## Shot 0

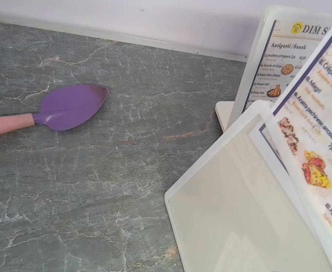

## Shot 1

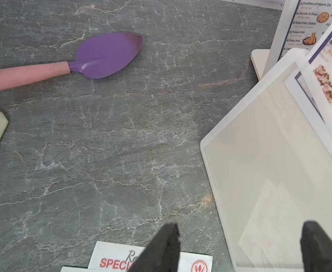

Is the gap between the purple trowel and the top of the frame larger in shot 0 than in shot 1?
yes

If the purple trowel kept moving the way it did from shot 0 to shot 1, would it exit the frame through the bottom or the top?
the top

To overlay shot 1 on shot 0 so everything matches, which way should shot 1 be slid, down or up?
down

